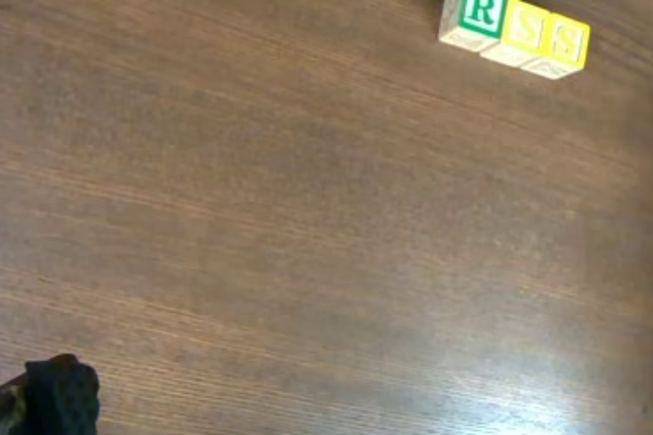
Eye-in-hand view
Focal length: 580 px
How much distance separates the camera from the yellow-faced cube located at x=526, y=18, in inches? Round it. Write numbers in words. fourteen inches
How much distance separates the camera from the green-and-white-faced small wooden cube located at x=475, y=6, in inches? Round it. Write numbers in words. fourteen inches
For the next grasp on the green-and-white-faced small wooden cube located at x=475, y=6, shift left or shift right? right
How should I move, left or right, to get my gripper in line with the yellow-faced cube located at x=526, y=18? right
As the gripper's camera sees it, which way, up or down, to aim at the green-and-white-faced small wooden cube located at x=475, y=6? up
